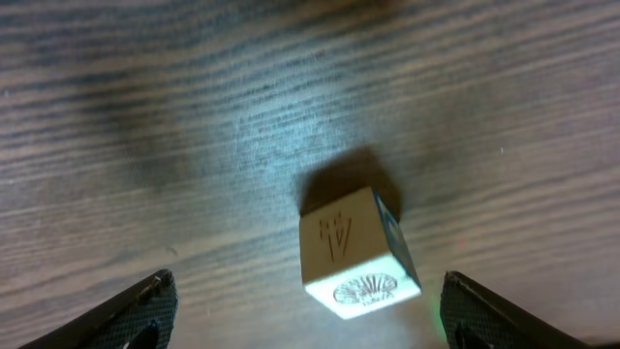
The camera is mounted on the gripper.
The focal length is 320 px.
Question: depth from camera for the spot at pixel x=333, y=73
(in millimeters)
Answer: 84 millimeters

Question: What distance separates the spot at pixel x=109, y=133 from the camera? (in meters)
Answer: 0.092 meters

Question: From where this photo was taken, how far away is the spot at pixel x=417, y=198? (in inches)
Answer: 4.7 inches

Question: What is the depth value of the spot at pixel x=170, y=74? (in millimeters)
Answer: 81 millimeters

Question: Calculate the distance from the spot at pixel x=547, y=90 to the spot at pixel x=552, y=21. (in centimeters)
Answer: 2.1 centimeters

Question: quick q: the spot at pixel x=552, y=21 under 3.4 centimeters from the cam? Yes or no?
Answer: no

